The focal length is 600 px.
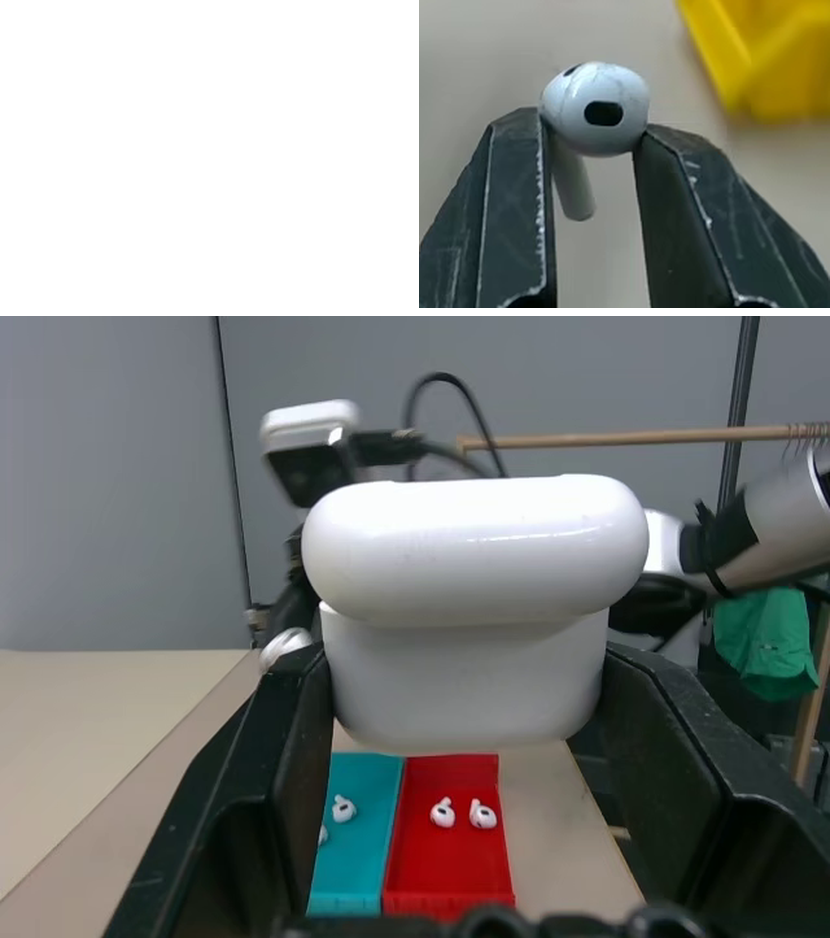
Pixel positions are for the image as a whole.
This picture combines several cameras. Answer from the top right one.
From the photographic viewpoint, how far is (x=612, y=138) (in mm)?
93

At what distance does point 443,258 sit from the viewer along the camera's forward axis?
0.201ft

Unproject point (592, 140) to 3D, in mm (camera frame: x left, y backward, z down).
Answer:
(5, -93, -2)

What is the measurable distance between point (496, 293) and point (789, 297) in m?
0.03

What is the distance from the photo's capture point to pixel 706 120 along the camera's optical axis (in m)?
0.35

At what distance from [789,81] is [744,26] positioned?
97mm

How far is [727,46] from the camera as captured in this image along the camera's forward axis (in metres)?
0.33

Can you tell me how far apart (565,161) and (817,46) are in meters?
0.23

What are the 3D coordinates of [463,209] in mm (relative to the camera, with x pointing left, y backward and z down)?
(18, -67, 6)

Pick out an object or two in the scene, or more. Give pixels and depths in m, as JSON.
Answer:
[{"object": "earbuds", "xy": [595, 108], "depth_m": 0.092}]

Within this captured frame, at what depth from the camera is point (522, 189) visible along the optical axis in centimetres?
6.9

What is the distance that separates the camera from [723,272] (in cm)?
6.4

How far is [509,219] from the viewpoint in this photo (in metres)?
0.07

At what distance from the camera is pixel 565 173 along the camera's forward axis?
109 mm

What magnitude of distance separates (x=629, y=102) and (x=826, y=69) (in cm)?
24.1
